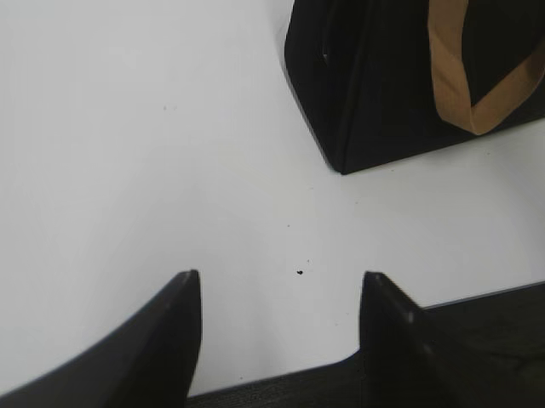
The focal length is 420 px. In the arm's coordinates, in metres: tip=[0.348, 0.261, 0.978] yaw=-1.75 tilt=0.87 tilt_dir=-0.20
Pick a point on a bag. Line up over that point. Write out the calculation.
Bag: at (388, 91)
Spot straight below the gripper: (266, 379)
Error right in the picture ≈ 0.081 m
Error up in the picture ≈ 0.181 m
Picture right, in the arm's axes = (cos(yaw), sin(yaw)) = (cos(-1.75), sin(-1.75)) = (-0.178, -0.984)
Picture up, in the arm's axes = (-sin(yaw), cos(yaw)) = (0.984, -0.178)
Move = error right × picture right + error up × picture up = 0.081 × (-0.178, -0.984) + 0.181 × (0.984, -0.178) = (0.164, -0.112) m
Target = tip + move = (0.348, 0.261) + (0.164, -0.112) = (0.512, 0.149) m
Distance to move = √(0.164² + (-0.112)²) = 0.199 m
Lined up to begin with (within 0.02 m)? 0.199 ≥ 0.02, so no
